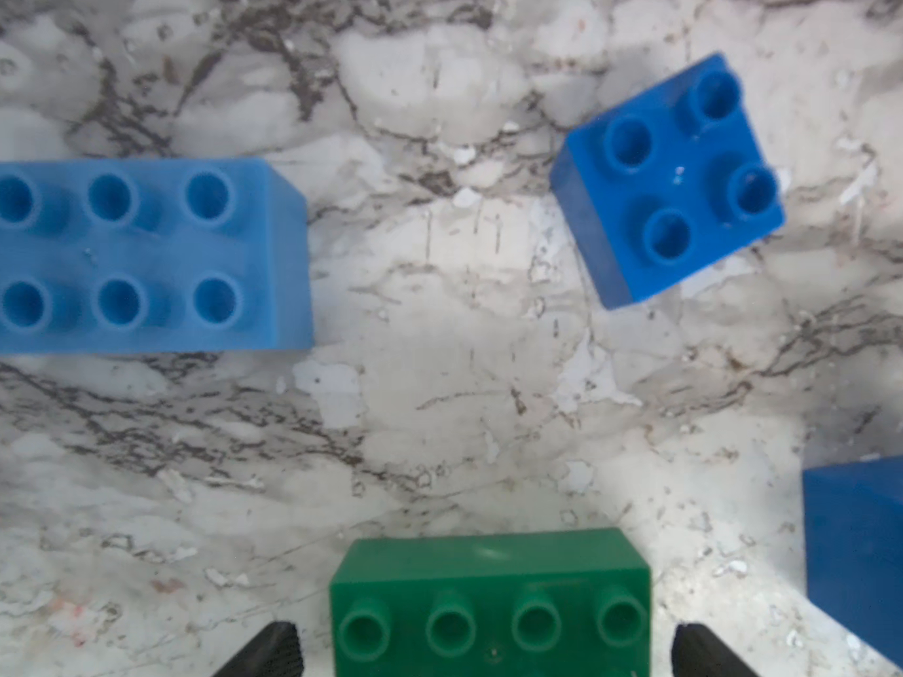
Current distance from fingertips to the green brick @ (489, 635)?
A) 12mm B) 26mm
A)
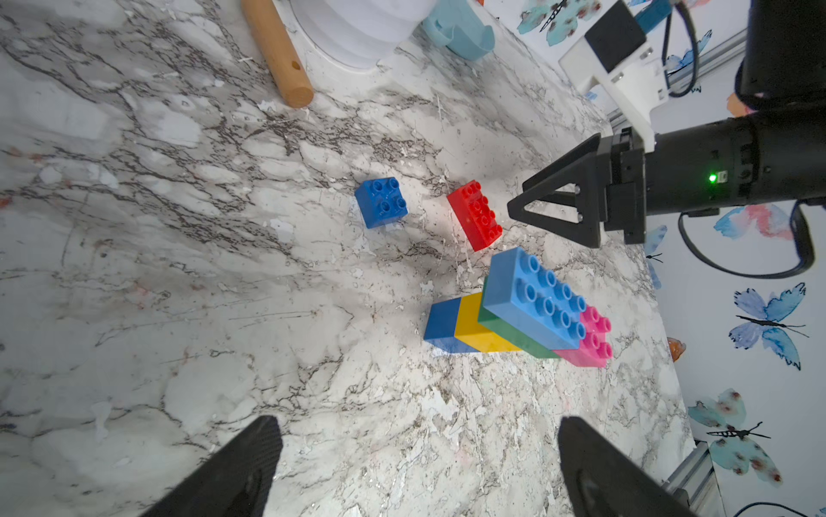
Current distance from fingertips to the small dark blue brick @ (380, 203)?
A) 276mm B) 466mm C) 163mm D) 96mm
C)
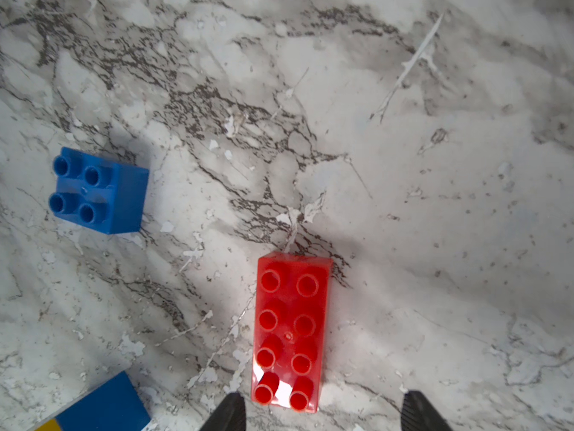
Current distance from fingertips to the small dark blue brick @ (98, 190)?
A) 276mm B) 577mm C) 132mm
C)
